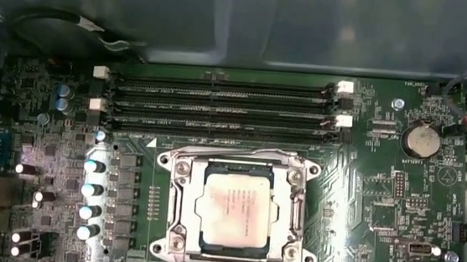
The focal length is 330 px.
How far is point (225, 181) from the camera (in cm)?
20.2
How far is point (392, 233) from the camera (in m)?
0.205
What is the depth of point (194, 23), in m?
0.170
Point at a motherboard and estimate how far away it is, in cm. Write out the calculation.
Position in the image: (170, 177)
Opposite edges: (11, 208), (463, 207)
Size in the image = √((463 − 11)² + (208 − 207)²) = 452 px
True size ≈ 28.6 cm
Depth = focal length × true size ÷ size in the image = 330 × 28.6 ÷ 452 = 20.9 cm
